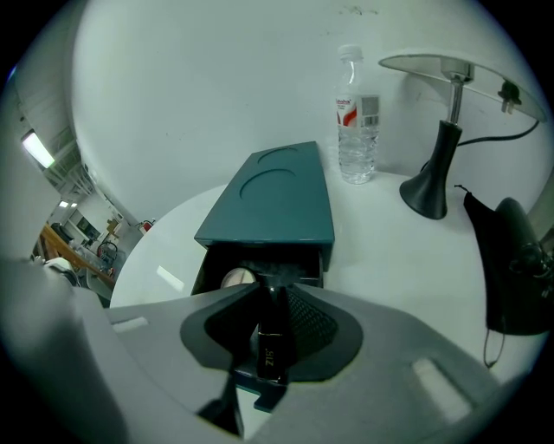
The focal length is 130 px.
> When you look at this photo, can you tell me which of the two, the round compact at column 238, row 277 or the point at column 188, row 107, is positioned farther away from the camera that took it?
The point at column 188, row 107.
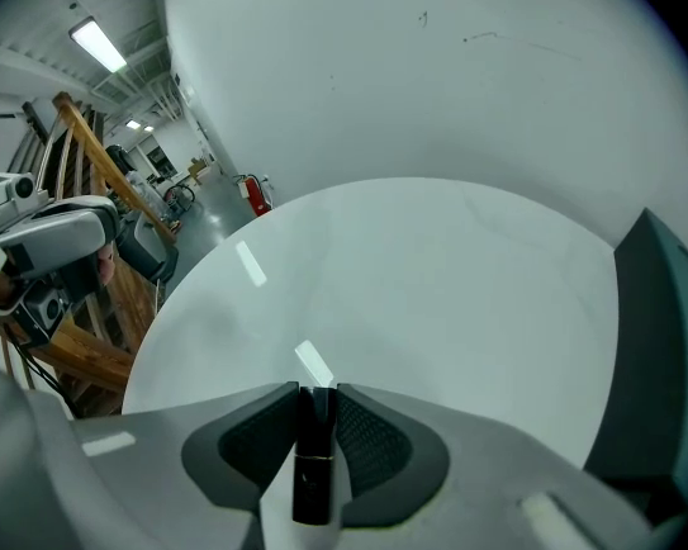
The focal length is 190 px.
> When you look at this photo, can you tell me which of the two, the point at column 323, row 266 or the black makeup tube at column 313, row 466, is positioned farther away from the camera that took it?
The point at column 323, row 266.
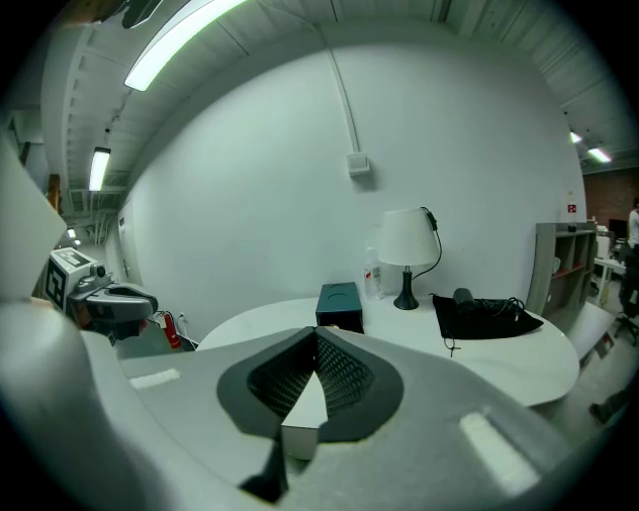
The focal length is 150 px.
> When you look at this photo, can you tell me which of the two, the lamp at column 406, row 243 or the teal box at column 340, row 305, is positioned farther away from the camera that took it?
The teal box.
